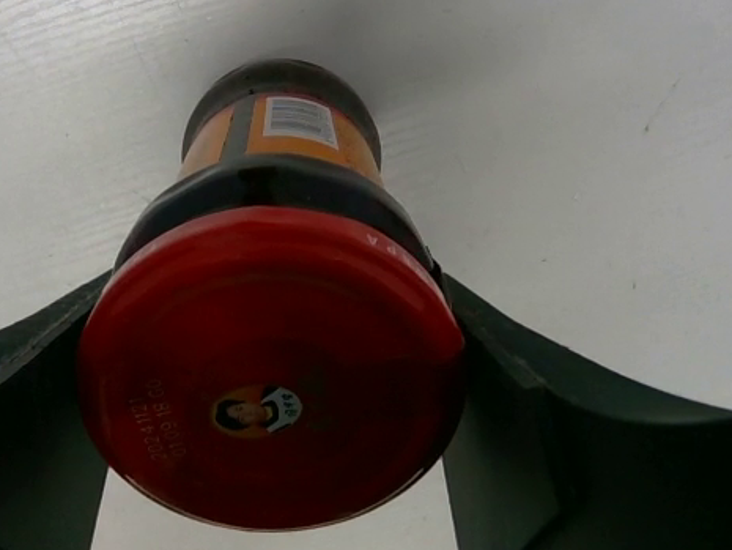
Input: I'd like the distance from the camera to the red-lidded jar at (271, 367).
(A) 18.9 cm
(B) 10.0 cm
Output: (B)
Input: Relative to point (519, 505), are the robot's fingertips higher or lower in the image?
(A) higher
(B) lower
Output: (A)
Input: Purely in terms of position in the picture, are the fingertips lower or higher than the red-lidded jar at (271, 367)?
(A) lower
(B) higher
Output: (B)
